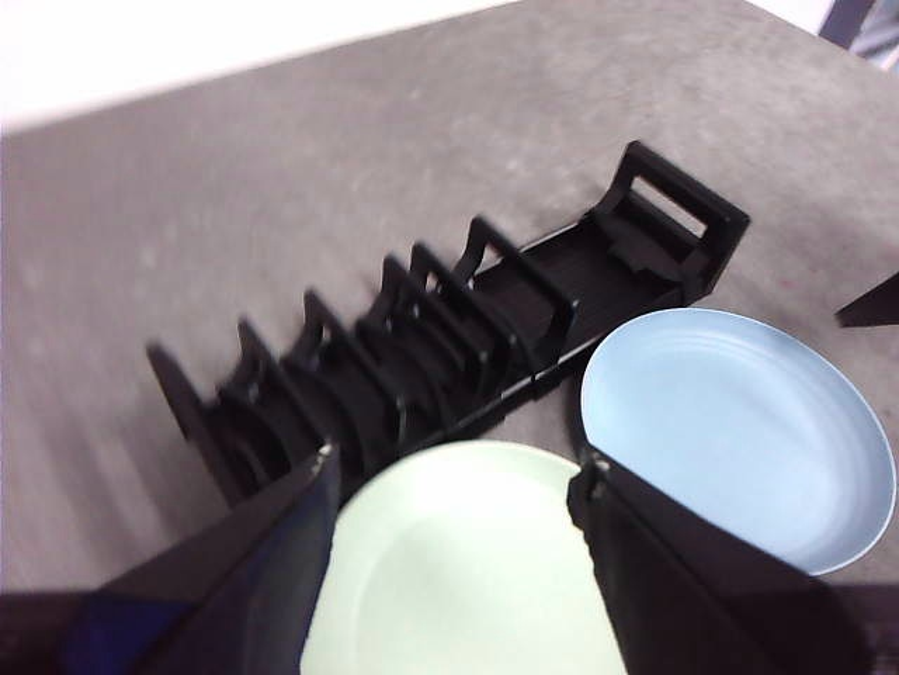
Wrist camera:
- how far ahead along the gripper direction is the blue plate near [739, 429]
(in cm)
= 30.0
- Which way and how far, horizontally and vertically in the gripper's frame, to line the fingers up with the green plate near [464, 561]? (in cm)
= right: 0.1 and down: 18.7
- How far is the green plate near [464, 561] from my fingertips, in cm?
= 27.8
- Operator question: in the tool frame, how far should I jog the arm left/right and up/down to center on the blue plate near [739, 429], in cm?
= right: 19.8 and down: 15.0
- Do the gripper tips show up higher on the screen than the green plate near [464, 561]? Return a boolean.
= True
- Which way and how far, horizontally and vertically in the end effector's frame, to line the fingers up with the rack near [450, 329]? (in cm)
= left: 0.7 and down: 6.8
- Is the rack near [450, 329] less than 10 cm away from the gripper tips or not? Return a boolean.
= False
